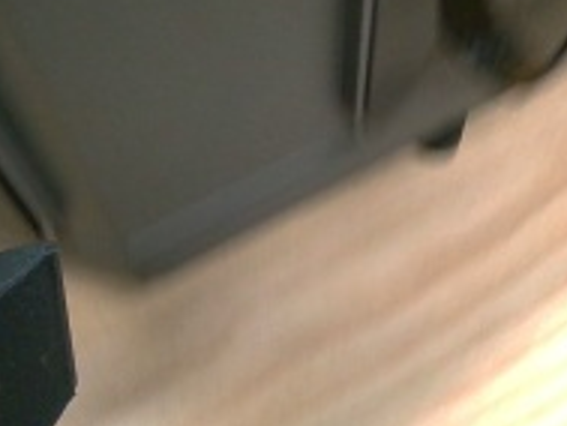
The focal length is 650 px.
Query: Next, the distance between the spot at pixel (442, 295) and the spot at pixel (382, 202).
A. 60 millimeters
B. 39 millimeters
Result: B
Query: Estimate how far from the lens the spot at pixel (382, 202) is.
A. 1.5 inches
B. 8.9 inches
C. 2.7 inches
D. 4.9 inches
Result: B
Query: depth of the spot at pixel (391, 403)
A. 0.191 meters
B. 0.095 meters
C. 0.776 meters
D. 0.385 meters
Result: A
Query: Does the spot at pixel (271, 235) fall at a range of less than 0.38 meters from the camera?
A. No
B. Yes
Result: B
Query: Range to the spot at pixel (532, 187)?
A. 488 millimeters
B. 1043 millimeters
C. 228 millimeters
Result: C
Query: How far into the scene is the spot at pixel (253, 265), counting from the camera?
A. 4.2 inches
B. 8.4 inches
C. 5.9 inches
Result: B
